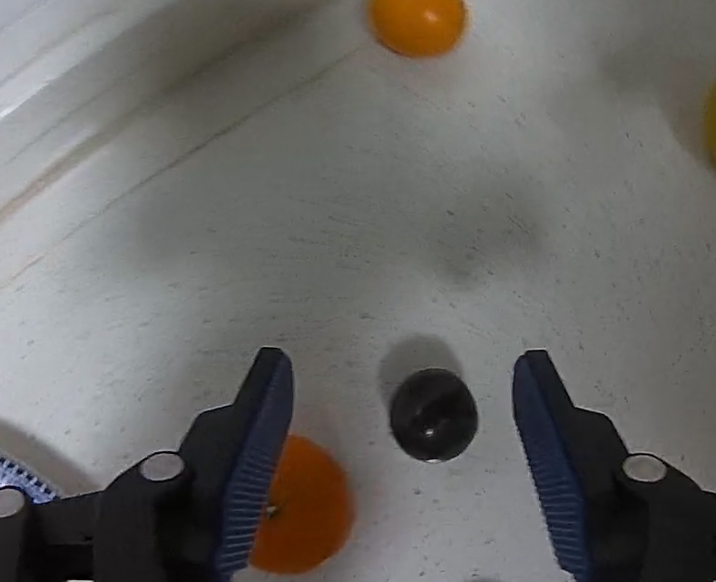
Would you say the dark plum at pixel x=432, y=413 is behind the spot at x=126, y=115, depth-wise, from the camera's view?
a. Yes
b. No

b. No

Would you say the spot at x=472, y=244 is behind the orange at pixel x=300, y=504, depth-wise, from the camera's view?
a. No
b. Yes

b. Yes

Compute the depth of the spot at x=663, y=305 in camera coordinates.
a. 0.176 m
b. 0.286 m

a. 0.176 m

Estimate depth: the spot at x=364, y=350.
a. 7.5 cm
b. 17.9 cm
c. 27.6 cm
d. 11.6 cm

b. 17.9 cm

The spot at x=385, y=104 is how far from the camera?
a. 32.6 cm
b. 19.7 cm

b. 19.7 cm

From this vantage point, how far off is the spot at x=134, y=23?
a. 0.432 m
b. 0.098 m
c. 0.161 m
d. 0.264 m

c. 0.161 m

